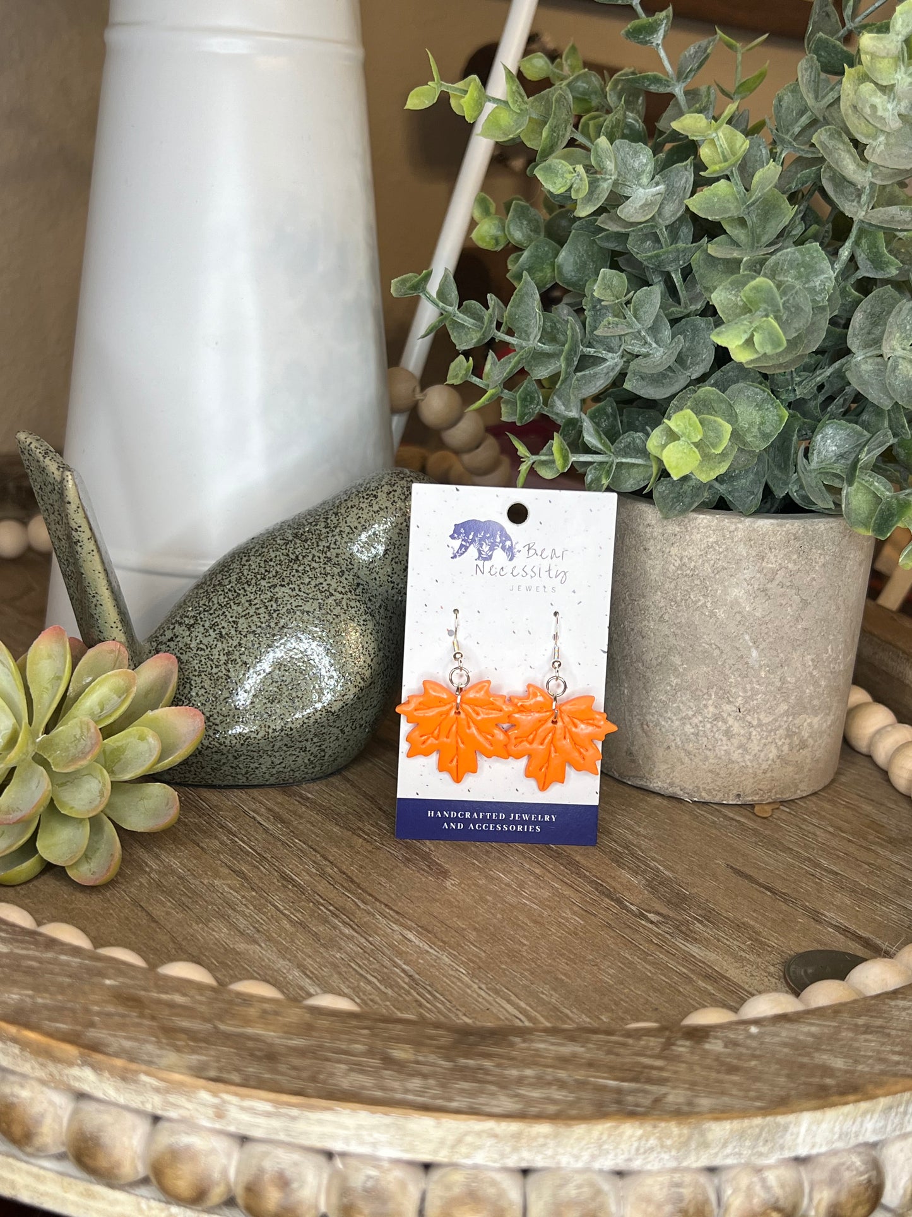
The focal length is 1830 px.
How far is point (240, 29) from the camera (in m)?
0.48
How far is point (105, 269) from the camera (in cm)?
50.1
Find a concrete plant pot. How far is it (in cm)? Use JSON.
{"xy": [731, 651], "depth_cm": 48.0}
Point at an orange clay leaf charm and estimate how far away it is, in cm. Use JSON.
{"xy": [456, 727], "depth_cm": 46.5}
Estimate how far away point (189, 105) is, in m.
0.48
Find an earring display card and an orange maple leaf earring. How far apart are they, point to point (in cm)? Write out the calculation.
Earring display card: pixel (506, 652), depth ≈ 47.0 cm
Orange maple leaf earring: pixel (556, 727), depth ≈ 46.5 cm
Difference in the image plane ≈ 2.3 cm
Depth difference = 47.0 - 46.5 = 0.5 cm
Straight-line distance = √(difference in the image plane² + depth difference²) = √(2.3² + 0.5²) = 2.4 cm
